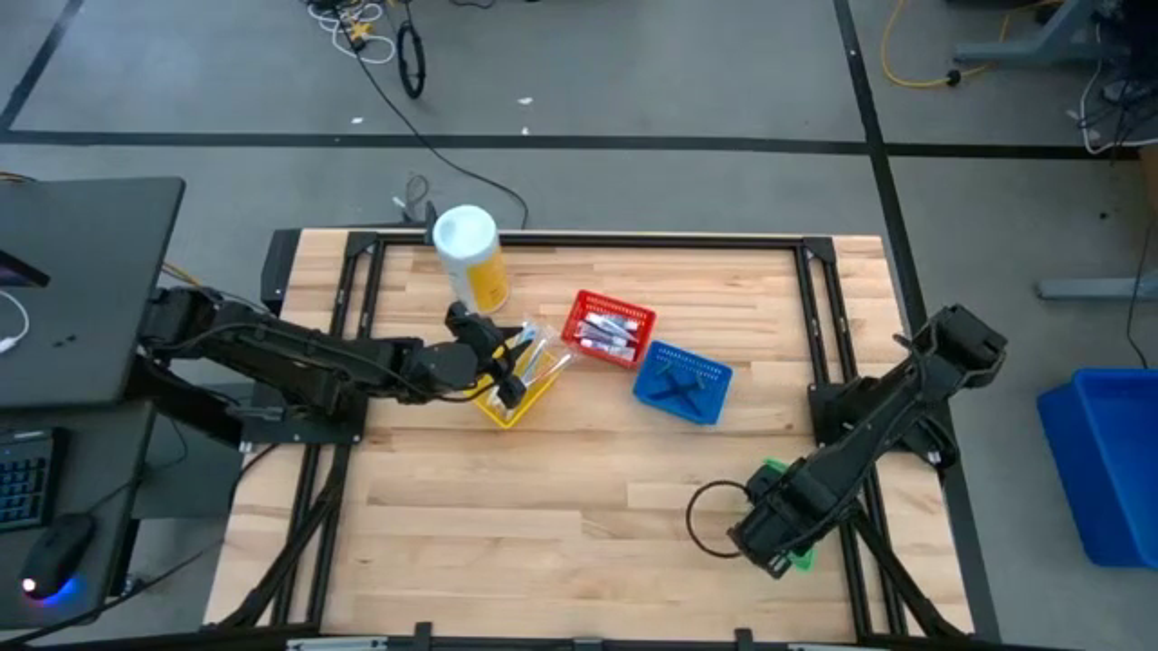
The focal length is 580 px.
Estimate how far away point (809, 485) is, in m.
0.652
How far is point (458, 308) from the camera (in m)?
0.872
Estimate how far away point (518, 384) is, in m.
0.833
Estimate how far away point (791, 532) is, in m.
0.705
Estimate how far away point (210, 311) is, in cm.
73.5
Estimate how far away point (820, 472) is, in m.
0.652
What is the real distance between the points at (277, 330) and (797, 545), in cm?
74.0
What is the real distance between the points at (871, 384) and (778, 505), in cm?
30.9
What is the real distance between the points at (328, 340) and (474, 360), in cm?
19.3
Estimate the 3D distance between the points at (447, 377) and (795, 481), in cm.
43.4
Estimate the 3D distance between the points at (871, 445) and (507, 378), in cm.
47.4
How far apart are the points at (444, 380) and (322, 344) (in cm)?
16.5
